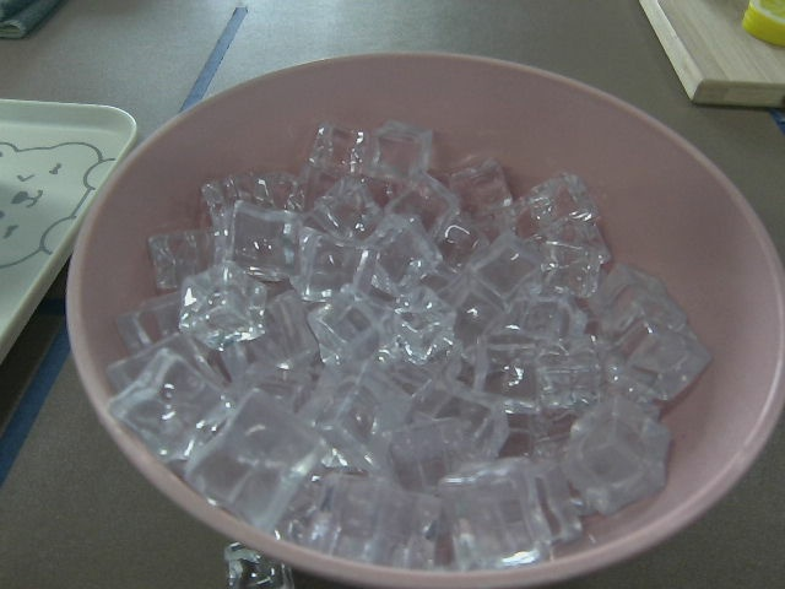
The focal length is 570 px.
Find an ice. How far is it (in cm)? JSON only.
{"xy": [617, 447], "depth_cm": 15.8}
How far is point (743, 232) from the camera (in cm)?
17.5
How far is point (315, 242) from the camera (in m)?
0.197
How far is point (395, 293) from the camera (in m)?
0.201
